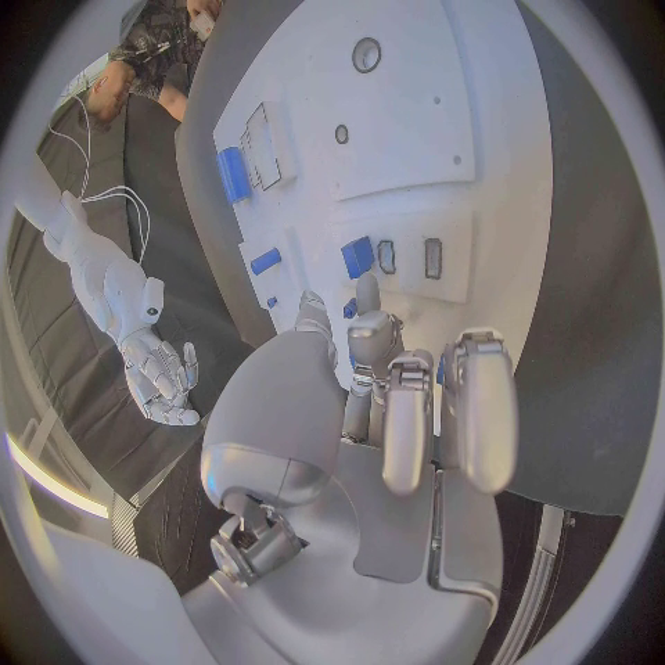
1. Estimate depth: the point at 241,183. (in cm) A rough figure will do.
roughly 21 centimeters
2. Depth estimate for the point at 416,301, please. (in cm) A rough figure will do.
roughly 15 centimeters
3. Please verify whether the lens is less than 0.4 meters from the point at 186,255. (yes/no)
no
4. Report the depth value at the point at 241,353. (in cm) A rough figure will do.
roughly 134 centimeters
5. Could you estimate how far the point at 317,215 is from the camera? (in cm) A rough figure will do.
roughly 17 centimeters
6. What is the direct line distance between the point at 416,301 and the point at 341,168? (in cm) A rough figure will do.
roughly 11 centimeters
